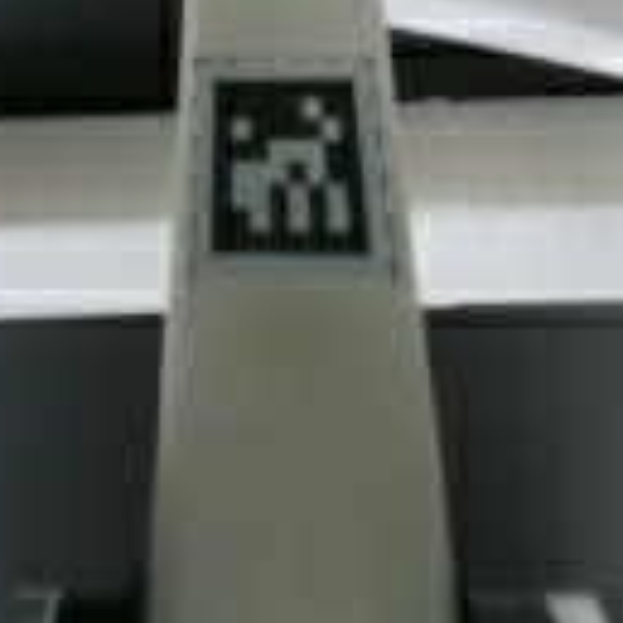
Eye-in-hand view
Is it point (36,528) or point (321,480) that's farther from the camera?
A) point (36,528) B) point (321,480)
A) point (36,528)
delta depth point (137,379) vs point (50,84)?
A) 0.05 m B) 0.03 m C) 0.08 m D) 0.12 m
A) 0.05 m
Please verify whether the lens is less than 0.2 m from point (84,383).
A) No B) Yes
A) No
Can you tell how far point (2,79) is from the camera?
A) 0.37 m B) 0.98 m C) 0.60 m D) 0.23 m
D) 0.23 m
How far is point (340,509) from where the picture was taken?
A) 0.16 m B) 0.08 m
B) 0.08 m
